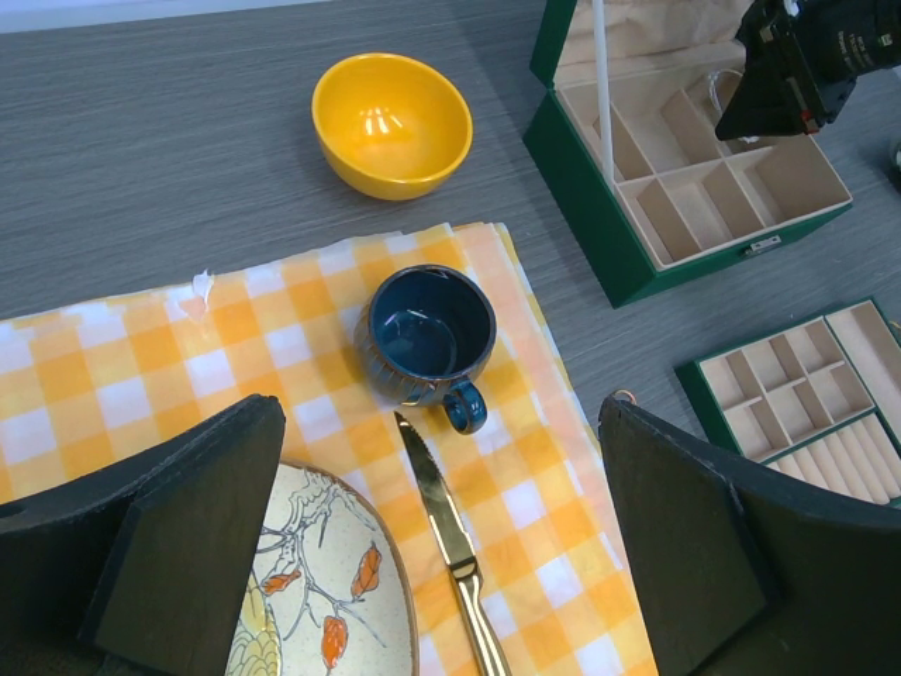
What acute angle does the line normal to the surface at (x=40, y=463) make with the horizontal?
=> 89 deg.
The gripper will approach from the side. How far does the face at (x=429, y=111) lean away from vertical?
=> 29 deg.
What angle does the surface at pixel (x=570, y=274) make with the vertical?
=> 90 deg.
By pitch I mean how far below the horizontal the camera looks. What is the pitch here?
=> 65 deg.
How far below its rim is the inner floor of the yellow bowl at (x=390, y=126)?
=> 47 mm.
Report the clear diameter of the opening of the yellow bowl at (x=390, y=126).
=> 102 mm.
